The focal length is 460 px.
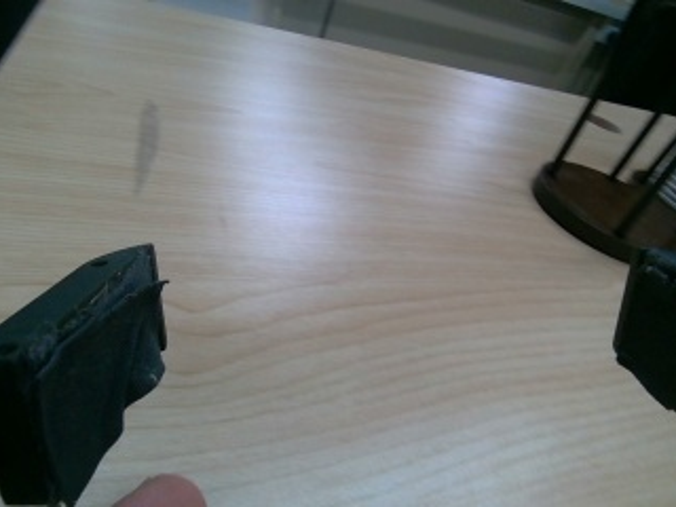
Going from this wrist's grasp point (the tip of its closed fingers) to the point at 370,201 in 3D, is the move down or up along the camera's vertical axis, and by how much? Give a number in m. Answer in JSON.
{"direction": "up", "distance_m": 0.035}

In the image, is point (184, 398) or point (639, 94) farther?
point (639, 94)

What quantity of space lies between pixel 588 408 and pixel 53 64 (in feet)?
1.072

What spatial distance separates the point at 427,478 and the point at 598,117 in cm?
53.9

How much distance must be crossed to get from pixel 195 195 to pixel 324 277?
72mm

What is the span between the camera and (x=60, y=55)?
27.8 cm

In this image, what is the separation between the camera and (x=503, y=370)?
17.7 centimetres

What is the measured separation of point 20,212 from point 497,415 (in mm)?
191

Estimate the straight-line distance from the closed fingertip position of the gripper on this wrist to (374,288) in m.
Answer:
0.081

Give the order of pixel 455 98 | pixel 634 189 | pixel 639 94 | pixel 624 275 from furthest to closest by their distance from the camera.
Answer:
pixel 639 94 → pixel 455 98 → pixel 634 189 → pixel 624 275

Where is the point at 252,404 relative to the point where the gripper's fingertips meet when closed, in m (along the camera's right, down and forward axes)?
(-0.037, 0.038, 0.025)

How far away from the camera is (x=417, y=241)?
22.9 cm

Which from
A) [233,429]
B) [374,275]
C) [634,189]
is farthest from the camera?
[634,189]

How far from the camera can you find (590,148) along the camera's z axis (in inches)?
16.91

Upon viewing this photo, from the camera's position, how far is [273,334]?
0.528ft

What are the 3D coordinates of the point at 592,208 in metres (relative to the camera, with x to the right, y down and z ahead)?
(0.163, -0.029, 0.291)

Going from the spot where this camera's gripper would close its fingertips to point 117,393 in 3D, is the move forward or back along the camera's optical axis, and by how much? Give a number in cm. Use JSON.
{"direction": "back", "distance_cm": 3.9}

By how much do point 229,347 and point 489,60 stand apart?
6.019 ft

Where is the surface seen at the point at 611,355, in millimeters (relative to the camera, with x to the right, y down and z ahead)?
(122, 46, 202)

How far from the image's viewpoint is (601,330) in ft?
0.705

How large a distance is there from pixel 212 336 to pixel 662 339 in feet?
0.408

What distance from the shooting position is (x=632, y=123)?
56.3 centimetres

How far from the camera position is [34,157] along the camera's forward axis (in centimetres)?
20.0

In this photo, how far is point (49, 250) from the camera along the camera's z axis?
0.536 feet

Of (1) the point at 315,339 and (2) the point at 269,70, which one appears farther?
(2) the point at 269,70

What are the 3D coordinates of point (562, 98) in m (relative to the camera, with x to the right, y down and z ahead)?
(0.278, -0.192, 0.561)
